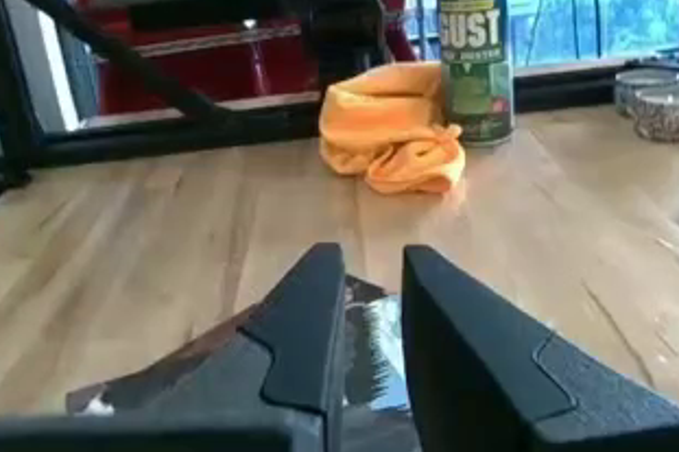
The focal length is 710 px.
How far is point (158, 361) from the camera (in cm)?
41.1
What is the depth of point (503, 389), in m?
0.065
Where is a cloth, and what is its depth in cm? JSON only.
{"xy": [389, 143], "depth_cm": 61.0}
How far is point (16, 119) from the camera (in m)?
0.751
